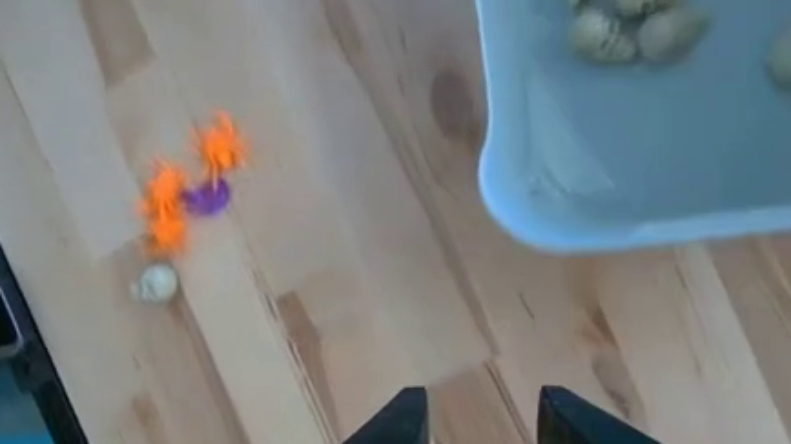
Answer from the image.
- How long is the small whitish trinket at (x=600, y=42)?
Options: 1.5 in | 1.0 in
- 1.0 in
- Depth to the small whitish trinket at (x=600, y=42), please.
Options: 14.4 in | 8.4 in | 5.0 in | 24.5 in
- 8.4 in
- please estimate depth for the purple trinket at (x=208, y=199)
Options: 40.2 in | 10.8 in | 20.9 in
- 10.8 in
